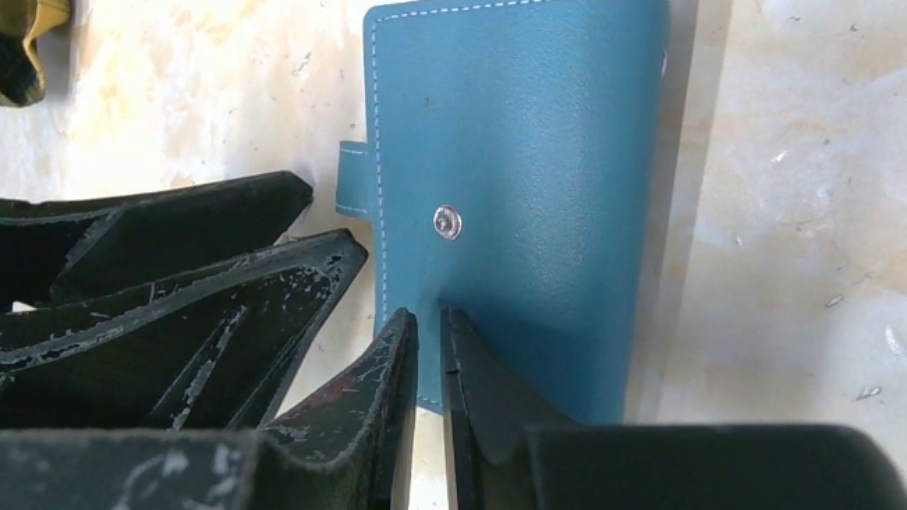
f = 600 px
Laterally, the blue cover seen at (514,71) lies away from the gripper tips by 1.8 centimetres right.
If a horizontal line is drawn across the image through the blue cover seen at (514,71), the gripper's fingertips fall below it.
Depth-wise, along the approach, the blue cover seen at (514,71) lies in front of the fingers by 2.7 centimetres.
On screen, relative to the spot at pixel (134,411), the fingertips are higher.
